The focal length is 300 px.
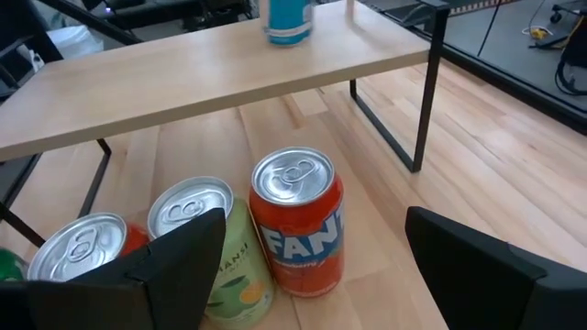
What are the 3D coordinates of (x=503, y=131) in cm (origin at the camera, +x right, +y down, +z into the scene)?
(26.7, -4.3, 36.9)

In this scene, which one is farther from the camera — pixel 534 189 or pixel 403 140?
pixel 403 140

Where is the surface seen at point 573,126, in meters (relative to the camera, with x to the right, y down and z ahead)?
(0.338, -0.047, 0.352)

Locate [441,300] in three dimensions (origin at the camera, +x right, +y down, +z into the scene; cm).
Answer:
(4.4, 3.9, 8.6)

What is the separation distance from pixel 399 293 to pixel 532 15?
10.829 ft

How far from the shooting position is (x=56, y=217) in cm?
36.7

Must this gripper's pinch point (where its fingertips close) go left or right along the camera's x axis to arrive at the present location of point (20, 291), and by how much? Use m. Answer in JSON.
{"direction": "left", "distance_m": 0.043}

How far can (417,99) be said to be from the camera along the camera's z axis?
447mm

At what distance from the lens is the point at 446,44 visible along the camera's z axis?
0.53 meters

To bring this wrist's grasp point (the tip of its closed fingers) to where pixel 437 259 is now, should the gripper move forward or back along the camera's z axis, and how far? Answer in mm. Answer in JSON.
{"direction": "back", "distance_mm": 22}

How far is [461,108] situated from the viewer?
413 mm

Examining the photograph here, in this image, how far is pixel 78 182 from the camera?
0.41 meters

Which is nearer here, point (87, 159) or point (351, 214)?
point (351, 214)

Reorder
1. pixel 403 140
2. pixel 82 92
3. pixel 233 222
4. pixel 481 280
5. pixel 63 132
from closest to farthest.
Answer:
pixel 481 280 → pixel 233 222 → pixel 63 132 → pixel 82 92 → pixel 403 140

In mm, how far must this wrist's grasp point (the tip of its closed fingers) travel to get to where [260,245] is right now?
121

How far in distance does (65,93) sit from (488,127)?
0.48 meters

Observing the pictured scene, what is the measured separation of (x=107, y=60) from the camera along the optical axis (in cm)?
34.0

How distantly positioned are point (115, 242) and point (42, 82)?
0.837ft

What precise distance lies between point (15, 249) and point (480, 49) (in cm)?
274.2

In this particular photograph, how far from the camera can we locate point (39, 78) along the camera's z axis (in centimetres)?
32.7

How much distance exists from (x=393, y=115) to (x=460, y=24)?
281.7cm

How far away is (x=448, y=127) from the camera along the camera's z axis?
15.31 inches

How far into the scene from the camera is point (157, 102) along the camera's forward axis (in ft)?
0.82

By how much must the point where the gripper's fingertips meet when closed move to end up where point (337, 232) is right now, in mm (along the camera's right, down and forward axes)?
(21, 27, 96)

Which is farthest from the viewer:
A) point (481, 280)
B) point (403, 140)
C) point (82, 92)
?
point (403, 140)

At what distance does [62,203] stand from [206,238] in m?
0.40

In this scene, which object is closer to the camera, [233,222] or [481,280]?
[481,280]
